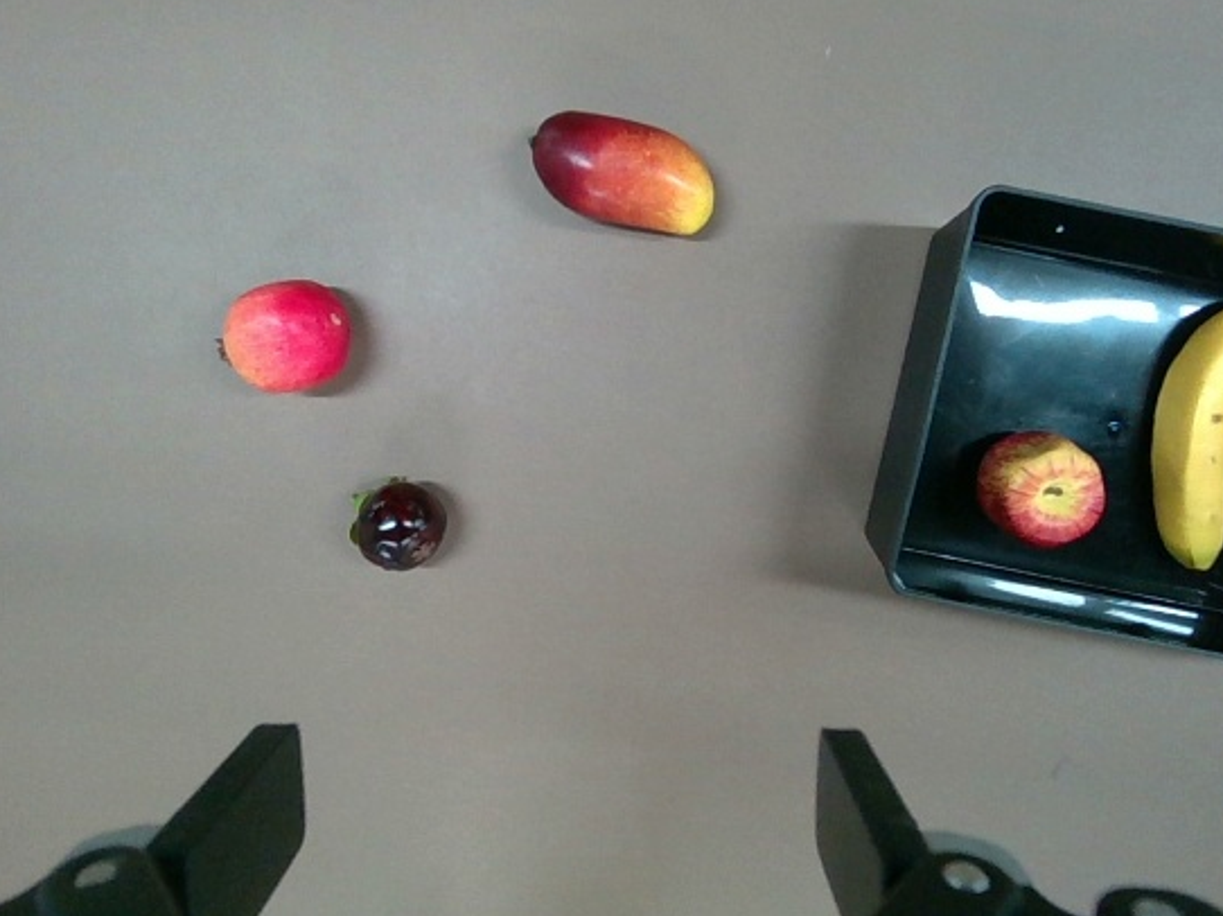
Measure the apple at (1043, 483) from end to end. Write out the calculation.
True size ≈ 6.8 cm
Endpoints: (1018, 536), (1066, 439)
Size in pixels = √((1066 − 1018)² + (536 − 439)²) = 108 px
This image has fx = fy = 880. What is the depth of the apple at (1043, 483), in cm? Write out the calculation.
Depth = focal length × true size ÷ size in pixels = 880 × 6.8 ÷ 108 = 55.4 cm
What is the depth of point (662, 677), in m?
0.634
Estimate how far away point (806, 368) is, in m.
0.605
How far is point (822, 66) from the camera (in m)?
0.580
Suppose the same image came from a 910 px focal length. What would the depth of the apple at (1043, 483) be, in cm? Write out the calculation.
Depth = focal length × true size ÷ size in pixels = 910 × 6.8 ÷ 108 = 57.3 cm
